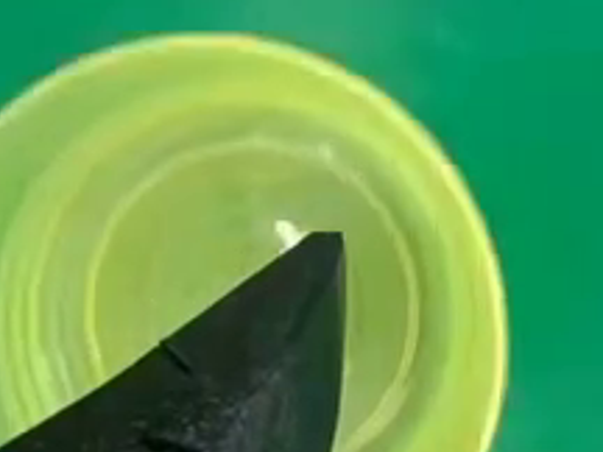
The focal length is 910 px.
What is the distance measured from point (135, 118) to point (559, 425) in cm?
11.7

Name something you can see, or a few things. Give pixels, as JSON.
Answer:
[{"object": "yellow bowl", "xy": [205, 299]}]

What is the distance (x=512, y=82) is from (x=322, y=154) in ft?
0.149

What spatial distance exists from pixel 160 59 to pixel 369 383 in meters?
0.086

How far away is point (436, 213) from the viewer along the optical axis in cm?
20.1

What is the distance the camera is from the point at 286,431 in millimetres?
80

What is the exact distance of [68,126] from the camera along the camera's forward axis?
8.35 inches

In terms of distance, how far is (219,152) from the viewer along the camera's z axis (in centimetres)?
21.0

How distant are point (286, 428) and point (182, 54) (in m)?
0.137

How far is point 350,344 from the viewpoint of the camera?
0.681 ft

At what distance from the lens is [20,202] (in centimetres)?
21.5

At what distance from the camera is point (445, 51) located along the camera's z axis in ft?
0.661

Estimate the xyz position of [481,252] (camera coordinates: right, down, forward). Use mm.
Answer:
(40, 6, 201)

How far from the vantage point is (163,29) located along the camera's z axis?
213 millimetres

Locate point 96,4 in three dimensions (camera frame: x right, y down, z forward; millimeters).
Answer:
(-48, -53, 220)
